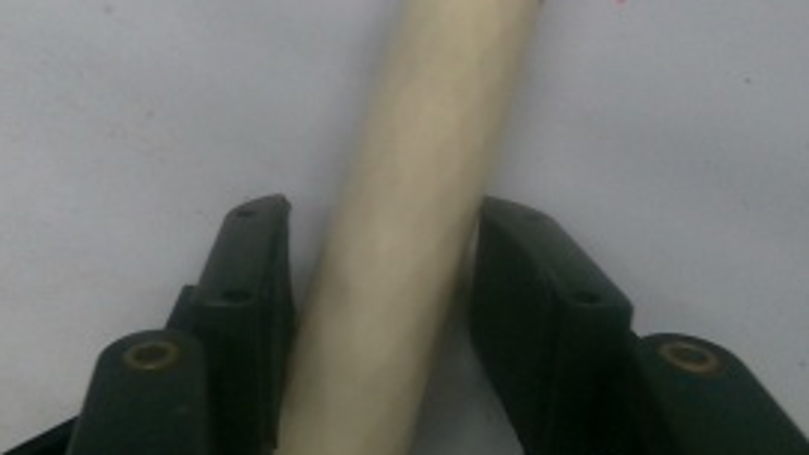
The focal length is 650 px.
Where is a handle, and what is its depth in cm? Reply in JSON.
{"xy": [403, 248], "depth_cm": 8.7}
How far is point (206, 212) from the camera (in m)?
0.116
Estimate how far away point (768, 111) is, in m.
0.124
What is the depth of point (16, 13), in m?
0.127
